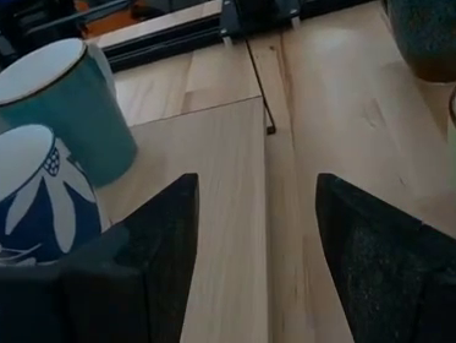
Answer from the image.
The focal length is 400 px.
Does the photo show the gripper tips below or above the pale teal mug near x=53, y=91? Below
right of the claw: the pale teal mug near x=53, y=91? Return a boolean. False
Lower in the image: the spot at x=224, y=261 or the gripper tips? The spot at x=224, y=261
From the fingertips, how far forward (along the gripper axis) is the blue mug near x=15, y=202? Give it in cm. 11 cm
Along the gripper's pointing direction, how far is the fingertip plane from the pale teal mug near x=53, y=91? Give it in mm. 203 mm
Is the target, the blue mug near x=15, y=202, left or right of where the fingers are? Left
